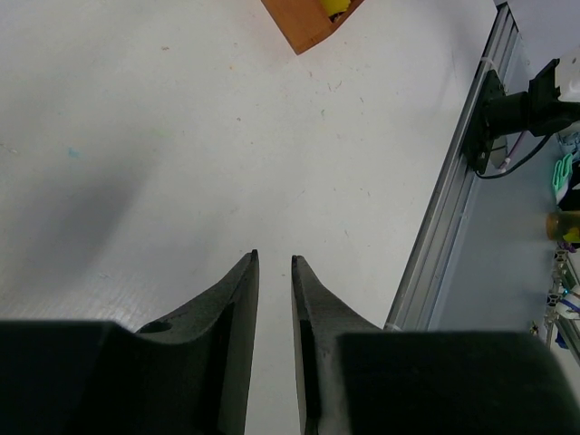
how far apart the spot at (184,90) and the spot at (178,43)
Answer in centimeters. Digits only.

3.5

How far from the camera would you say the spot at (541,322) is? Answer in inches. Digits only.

30.2

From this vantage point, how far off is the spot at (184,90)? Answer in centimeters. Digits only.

27.0

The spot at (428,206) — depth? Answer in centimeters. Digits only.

49.9

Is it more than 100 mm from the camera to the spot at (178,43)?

yes

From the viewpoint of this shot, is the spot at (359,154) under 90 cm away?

yes

